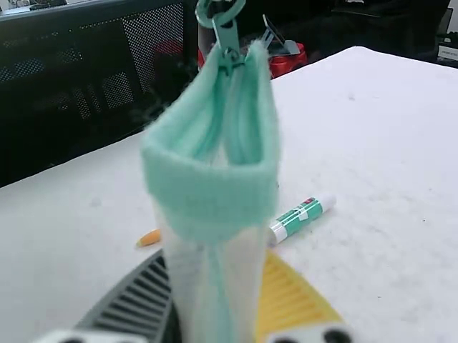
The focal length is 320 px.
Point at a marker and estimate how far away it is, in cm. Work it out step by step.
Position in the image: (300, 214)
Endpoints: (294, 207), (305, 224)
Apparent span = √((305 - 294)² + (224 - 207)²) = 20 px
Physical span ≈ 1.9 cm
Distance = focal length · physical span / apparent span = 320 · 1.9 / 20 = 30.4 cm
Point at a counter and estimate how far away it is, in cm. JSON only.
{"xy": [386, 142], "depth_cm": 40.8}
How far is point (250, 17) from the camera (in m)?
2.06
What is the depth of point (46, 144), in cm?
58.5
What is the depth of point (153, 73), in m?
0.61
